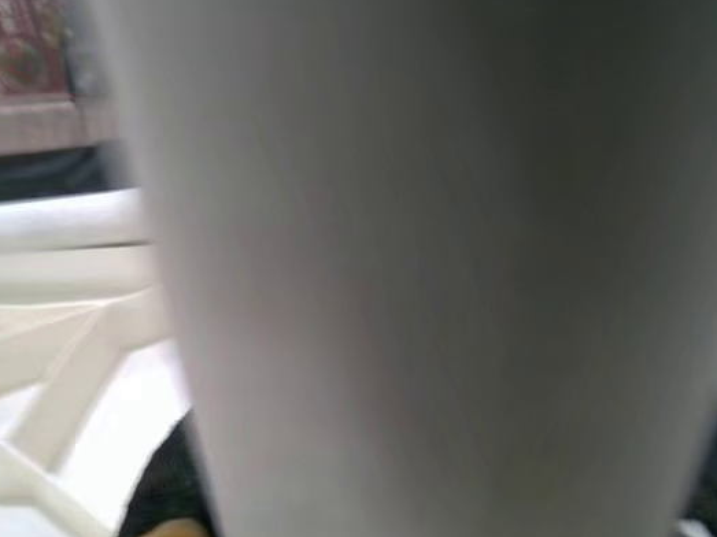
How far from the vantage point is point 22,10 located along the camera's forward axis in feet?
2.893

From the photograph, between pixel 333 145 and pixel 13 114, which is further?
pixel 13 114

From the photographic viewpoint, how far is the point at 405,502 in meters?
0.062

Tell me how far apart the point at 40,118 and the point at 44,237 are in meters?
0.714

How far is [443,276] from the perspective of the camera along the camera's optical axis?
0.051 m

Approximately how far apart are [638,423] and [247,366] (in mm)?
41

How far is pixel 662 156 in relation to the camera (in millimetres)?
48

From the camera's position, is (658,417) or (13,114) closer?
(658,417)

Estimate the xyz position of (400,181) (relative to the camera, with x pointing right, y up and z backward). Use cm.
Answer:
(0.4, 0.8, -4.9)

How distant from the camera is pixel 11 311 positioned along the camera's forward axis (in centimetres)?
31.3

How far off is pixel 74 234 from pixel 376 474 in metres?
0.355

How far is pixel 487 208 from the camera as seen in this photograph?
0.162ft

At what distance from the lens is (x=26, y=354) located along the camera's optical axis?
10.96 inches

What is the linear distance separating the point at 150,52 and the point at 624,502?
6.7 centimetres

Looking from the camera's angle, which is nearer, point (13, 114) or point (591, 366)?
point (591, 366)

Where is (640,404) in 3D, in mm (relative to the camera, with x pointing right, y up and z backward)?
(28, -14, -56)

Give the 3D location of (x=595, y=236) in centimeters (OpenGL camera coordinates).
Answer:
(2.1, 0.3, -5.0)

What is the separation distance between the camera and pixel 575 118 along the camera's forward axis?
47mm

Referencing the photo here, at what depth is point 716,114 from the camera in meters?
0.048

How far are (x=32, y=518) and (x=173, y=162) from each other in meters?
0.206
